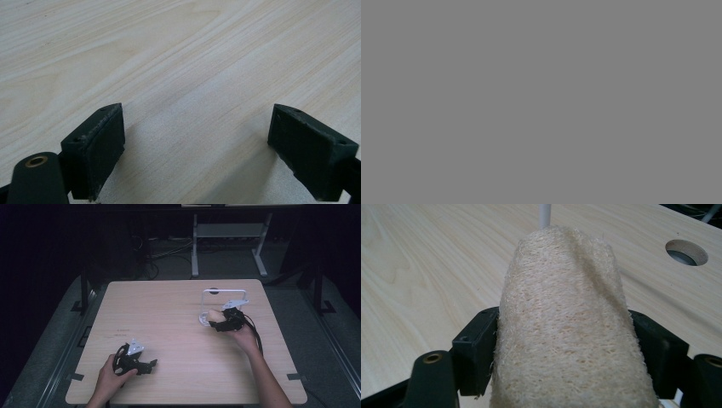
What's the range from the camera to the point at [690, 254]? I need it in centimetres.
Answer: 24.8 cm
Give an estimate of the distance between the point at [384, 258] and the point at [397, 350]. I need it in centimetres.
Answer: 12.7 cm
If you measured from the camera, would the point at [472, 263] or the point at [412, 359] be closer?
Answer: the point at [412, 359]
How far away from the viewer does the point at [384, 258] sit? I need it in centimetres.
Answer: 21.8 cm
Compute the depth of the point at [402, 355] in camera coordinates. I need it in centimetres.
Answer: 15.5 cm
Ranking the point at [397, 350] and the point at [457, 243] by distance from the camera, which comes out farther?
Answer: the point at [457, 243]
